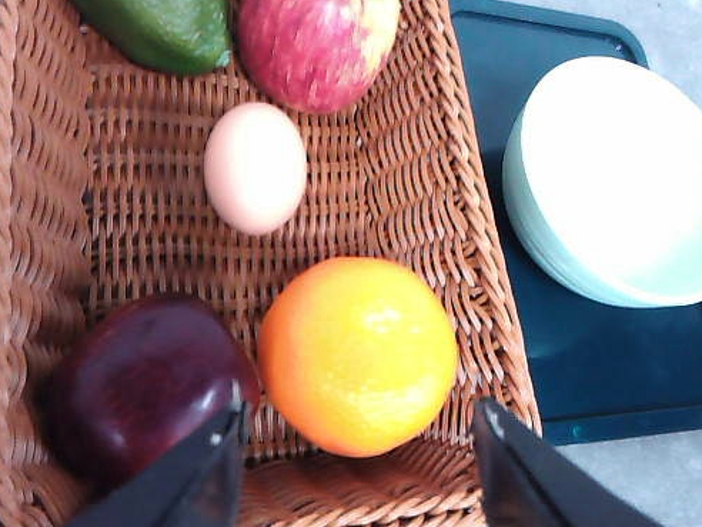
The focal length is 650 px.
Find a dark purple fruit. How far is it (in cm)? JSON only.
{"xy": [160, 364], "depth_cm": 20.6}
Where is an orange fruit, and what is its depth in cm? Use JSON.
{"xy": [357, 349], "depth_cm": 23.2}
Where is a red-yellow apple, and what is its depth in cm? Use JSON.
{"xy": [318, 13], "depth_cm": 26.6}
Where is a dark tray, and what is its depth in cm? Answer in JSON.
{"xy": [617, 372], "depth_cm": 35.6}
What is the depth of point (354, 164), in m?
0.33
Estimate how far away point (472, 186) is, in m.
0.28
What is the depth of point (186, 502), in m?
0.09
